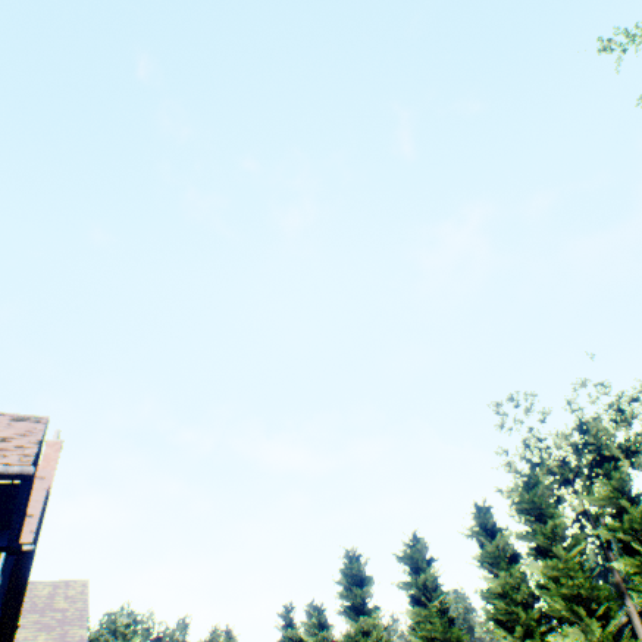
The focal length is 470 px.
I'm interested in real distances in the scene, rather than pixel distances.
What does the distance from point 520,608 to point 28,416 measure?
104 feet

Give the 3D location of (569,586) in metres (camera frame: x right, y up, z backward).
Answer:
(13.12, -13.86, -26.63)

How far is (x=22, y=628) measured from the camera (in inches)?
1090

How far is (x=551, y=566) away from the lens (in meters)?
28.0

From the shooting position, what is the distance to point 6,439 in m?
7.20

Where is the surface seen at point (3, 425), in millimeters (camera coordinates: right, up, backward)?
(-5187, -1637, -7749)

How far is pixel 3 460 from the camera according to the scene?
6.51 metres

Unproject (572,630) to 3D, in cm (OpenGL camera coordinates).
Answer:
(1273, -1553, -2576)

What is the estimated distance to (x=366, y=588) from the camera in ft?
143

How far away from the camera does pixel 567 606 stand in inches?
1051

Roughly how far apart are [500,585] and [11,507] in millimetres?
30952

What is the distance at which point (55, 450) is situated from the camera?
19.4 m

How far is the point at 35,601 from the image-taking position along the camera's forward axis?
3013 cm

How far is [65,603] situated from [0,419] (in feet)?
96.4

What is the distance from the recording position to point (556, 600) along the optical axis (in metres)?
27.4

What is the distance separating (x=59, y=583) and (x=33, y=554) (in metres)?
19.0

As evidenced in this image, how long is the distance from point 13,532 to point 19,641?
2519cm

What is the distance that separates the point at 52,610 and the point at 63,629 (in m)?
2.07
